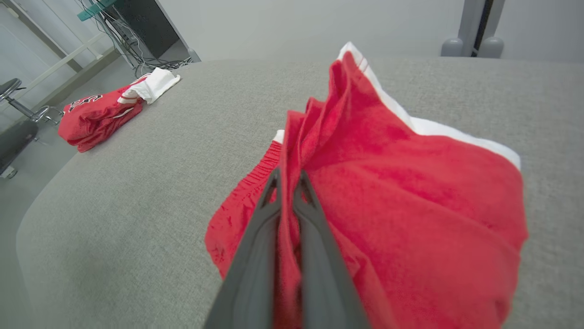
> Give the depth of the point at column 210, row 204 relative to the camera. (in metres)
0.215
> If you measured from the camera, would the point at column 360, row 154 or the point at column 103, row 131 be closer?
point at column 360, row 154
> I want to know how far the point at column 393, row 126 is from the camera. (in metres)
0.140
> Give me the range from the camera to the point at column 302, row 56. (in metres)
0.703
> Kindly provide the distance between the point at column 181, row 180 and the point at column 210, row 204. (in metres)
0.061
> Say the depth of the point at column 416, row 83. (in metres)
0.240
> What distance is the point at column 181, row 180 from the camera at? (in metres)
0.250
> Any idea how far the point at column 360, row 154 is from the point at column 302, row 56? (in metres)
0.654
